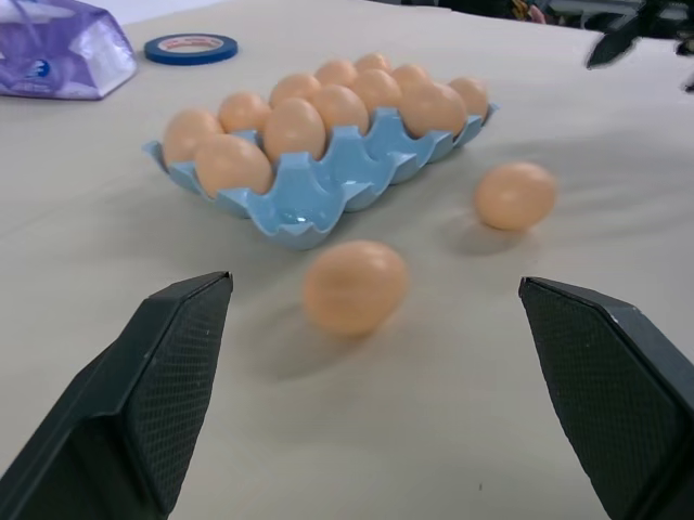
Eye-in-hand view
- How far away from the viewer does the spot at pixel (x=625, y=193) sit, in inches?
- roughly 11.3 in
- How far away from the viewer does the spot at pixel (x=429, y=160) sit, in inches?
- roughly 12.3 in
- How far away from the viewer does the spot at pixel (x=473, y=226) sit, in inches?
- roughly 10.0 in
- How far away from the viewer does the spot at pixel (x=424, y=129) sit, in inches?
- roughly 11.7 in
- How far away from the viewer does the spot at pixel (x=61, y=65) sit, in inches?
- roughly 15.8 in
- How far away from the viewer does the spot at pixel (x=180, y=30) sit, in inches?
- roughly 24.7 in
